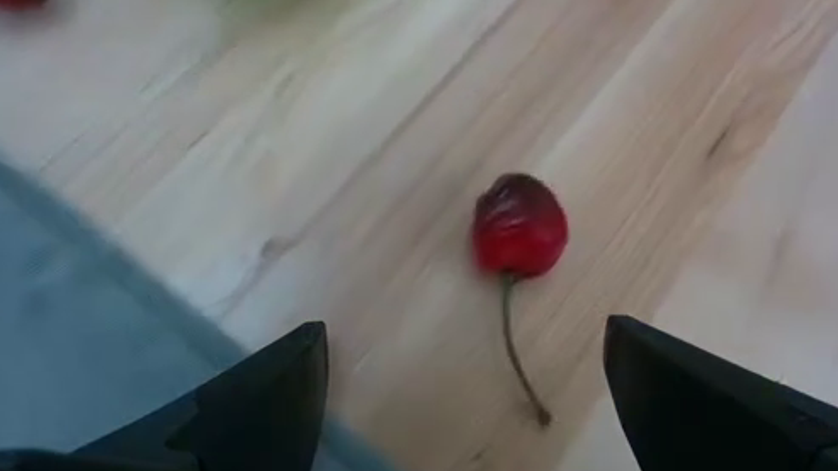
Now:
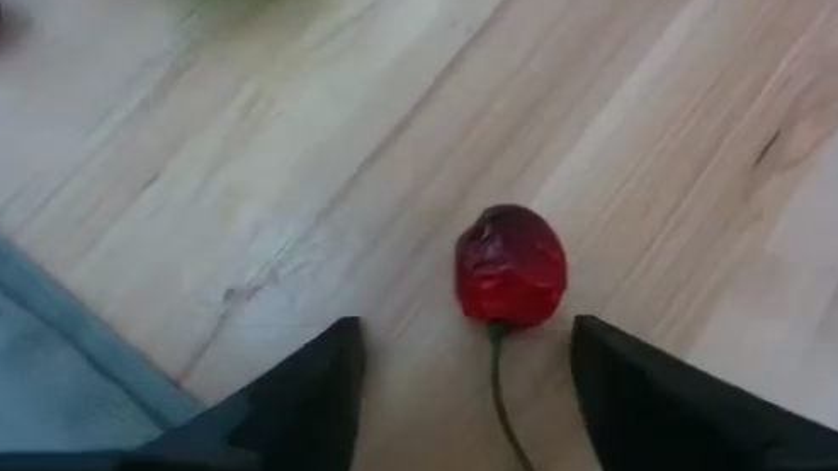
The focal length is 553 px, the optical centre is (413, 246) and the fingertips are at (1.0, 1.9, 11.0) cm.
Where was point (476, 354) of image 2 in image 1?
[488, 300]
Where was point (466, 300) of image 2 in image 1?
[483, 250]
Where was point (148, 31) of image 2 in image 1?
[190, 13]
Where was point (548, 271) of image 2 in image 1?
[554, 228]
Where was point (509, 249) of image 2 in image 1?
[523, 207]
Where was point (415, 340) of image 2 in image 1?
[435, 290]
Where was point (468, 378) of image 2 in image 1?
[481, 322]
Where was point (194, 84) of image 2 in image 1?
[232, 63]
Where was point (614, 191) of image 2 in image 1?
[599, 170]
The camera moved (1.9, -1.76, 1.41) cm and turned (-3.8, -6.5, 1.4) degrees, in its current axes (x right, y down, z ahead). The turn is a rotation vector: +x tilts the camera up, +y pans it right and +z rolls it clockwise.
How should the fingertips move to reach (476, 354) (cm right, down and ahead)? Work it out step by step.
Match in image 1: (488, 300)
Lens distortion: small
Without the rotation = (488, 300) rotated by (3.8, 6.5, -1.4) degrees = (554, 261)
Parallax in y = 261 - 354 = -93 px
Pixels from centre = 261 - 246 = 15 px
Depth = (focal length * move down - pixels from centre * move ahead) / parallax = (553 * (-1.76) - 15 * 1.41) / (-93) = (-973.28 - 21.15) / (-93) = -994.43 / (-93) = 10.7 cm
Right of the camera = (x - centre x) * depth / focal length = (476 - 413) * 10.7 / 553 = 1.2 cm
Down from the camera = (y - centre y) * depth / focal length = (354 - 246) * 10.7 / 553 = 2.1 cm
From the fingertips = (right, down, depth) - fingertips = (1.2, 2.1, 10.7) - (1.0, 1.9, 11.0) = (0.2, 0.2, -0.3) cm
Between the fingers? yes
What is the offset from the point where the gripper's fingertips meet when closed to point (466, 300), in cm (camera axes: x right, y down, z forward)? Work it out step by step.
Match in image 1: (483, 250)
Lens distortion: small
Without the rotation = (483, 250) rotated by (3.8, 6.5, -1.4) degrees = (548, 210)
Parallax in y = 210 - 300 = -90 px
Pixels from centre = 210 - 246 = -36 px
Depth = (focal length * move down - pixels from centre * move ahead) / parallax = (553 * (-1.76) - (-36) * 1.41) / (-90) = (-973.28 - (-50.76)) / (-90) = -922.52 / (-90) = 10.3 cm
Right of the camera = (x - centre x) * depth / focal length = (466 - 413) * 10.3 / 553 = 1.0 cm
Down from the camera = (y - centre y) * depth / focal length = (300 - 246) * 10.3 / 553 = 1.0 cm
From the fingertips = (right, down, depth) - fingertips = (1.0, 1.0, 10.3) - (1.0, 1.9, 11.0) = (0.0, -0.9, -0.7) cm
Between the fingers? maybe
